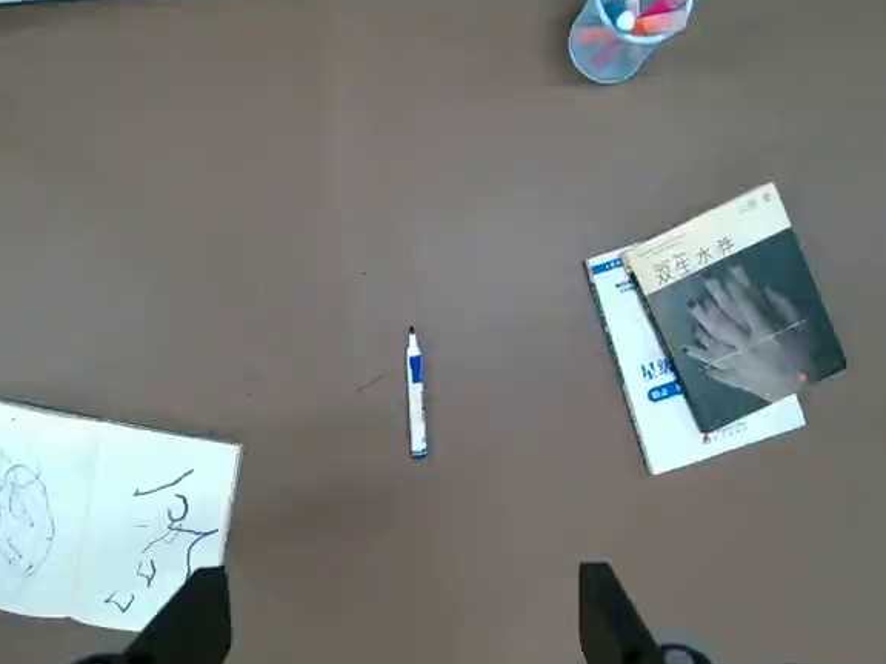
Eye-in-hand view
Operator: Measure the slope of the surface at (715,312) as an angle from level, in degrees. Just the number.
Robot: 2
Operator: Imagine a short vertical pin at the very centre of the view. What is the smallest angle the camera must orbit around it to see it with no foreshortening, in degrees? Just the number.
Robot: 89
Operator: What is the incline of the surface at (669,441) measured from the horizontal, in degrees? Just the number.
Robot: 2
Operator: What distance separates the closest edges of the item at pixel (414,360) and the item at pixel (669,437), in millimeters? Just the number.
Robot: 187
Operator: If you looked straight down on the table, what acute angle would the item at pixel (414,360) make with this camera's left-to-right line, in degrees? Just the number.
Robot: 87
